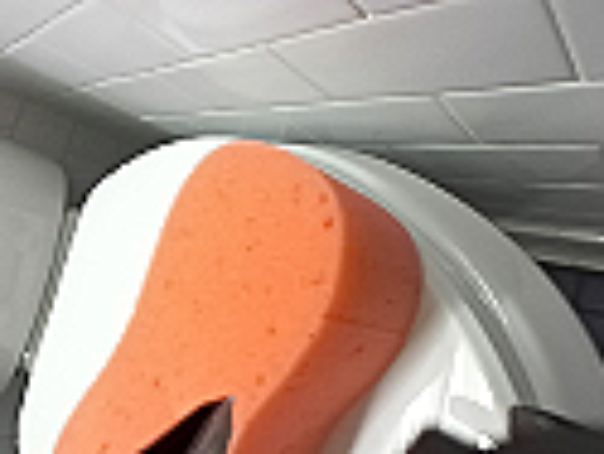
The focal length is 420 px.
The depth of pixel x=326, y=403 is 17.2 centimeters.
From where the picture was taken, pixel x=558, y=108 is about 24.7 centimeters away.
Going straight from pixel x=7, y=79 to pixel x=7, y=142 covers 8.5 centimeters.
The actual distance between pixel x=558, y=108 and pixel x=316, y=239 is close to 18.6 centimeters.
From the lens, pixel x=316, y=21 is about 23.6 centimeters away.
